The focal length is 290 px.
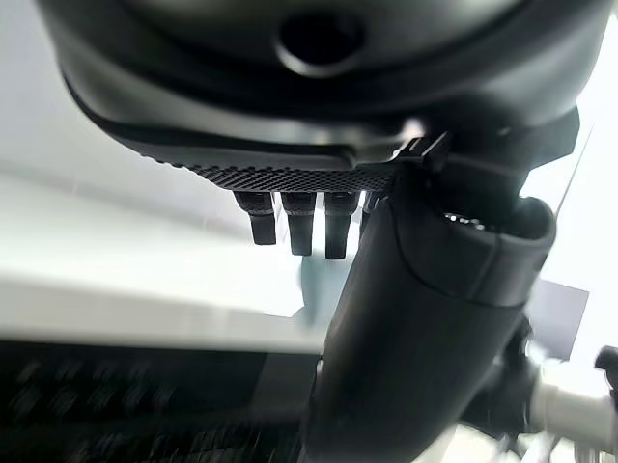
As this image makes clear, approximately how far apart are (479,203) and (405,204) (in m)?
0.01

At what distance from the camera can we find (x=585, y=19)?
0.135ft

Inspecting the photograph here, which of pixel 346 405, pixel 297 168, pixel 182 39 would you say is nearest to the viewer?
pixel 182 39

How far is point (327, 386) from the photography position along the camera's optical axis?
92 mm

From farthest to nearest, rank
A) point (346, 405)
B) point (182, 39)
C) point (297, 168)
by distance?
point (346, 405), point (297, 168), point (182, 39)

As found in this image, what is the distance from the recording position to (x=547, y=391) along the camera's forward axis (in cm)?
25.7

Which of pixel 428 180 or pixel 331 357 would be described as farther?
pixel 331 357

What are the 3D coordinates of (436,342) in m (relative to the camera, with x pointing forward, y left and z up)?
(0.066, -0.026, -0.023)

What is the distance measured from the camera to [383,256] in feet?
0.23

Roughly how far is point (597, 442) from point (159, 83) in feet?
1.22

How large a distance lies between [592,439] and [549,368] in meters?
0.06

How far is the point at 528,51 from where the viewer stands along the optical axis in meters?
0.04

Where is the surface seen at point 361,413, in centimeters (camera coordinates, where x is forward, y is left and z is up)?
(8.2, -1.1, -4.8)

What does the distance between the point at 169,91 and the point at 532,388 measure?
34.0cm

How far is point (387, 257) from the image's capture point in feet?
0.23

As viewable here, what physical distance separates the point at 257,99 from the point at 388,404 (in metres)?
0.08

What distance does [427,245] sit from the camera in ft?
0.20

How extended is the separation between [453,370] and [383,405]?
0.071 ft

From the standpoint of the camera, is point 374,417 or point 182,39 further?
point 374,417

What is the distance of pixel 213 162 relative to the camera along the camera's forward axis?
0.213ft

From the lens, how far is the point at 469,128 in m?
0.05

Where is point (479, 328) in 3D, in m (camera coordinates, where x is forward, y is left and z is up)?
(0.064, -0.034, -0.018)

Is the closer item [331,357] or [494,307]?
[494,307]
